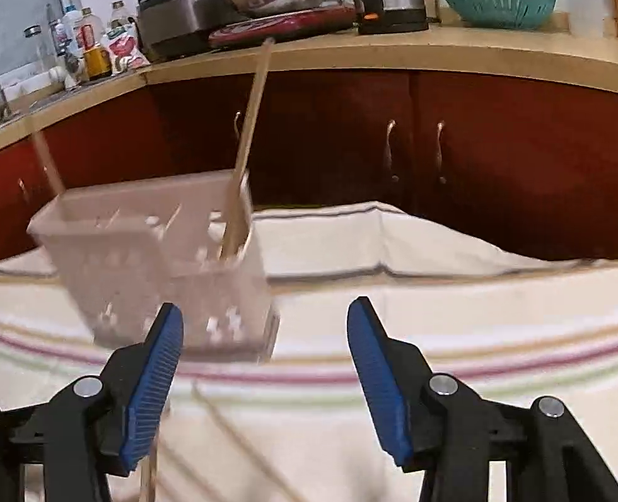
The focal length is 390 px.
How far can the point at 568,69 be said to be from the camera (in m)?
0.366

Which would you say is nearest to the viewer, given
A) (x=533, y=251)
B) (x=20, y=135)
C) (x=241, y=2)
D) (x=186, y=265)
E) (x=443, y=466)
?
(x=443, y=466)

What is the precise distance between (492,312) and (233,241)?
23.4 cm

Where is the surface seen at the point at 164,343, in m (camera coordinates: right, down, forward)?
(-0.039, 0.026, 0.101)

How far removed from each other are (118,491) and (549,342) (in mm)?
355

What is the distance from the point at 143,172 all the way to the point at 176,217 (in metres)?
0.767

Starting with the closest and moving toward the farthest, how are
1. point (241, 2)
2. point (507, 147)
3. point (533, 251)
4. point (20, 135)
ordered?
point (507, 147)
point (533, 251)
point (20, 135)
point (241, 2)

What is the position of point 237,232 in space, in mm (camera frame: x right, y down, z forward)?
(-53, -14, 286)

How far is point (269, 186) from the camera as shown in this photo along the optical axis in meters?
0.829

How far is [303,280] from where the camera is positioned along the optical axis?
0.405 metres

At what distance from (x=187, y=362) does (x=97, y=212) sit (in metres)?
0.155

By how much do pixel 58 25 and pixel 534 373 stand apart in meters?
1.547

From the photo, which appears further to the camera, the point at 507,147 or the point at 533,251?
the point at 533,251

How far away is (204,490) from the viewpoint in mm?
220

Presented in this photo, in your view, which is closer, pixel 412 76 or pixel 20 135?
pixel 412 76

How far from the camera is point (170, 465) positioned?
0.237 meters

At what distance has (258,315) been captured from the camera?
0.981ft

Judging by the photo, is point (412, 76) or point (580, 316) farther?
point (412, 76)

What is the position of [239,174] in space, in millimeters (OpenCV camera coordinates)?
(-49, -54, 268)

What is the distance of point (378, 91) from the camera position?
0.558m

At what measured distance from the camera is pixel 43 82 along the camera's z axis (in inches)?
41.66

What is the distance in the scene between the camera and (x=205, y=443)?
25.3 cm

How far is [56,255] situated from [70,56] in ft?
3.850
